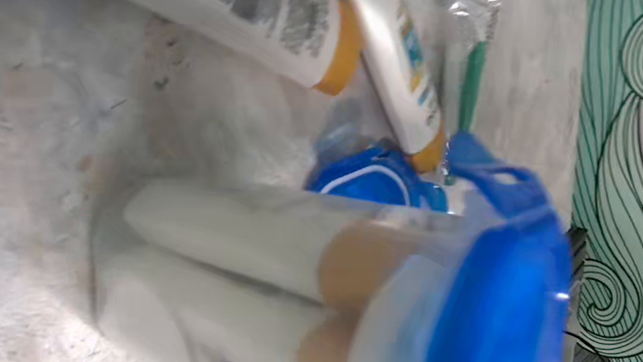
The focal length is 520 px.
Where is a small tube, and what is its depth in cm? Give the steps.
Position in the image: (396, 57)
Edges: (367, 67), (423, 49)
Size in the image = √((423 − 367)² + (67 − 49)²) = 59 px
Real size ≈ 3.2 cm
Depth = focal length × real size / size in the image = 520 × 3.2 / 59 = 28.2 cm
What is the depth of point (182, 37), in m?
0.196
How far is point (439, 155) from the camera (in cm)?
32.2
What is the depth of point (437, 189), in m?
0.330
